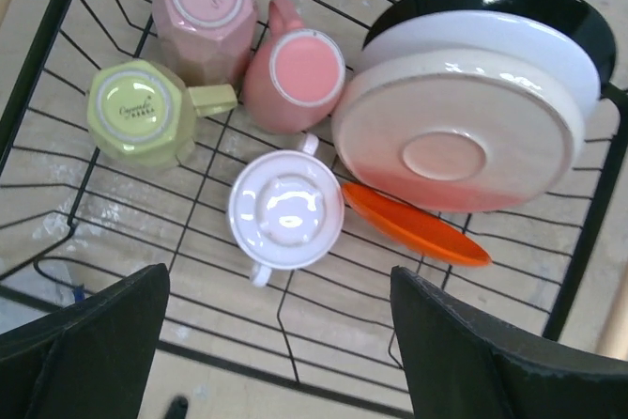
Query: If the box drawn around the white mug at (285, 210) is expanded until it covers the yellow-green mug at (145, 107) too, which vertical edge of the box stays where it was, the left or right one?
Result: right
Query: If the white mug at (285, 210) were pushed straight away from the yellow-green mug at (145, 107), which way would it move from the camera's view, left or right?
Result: right
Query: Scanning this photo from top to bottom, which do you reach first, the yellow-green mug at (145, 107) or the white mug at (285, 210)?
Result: the yellow-green mug
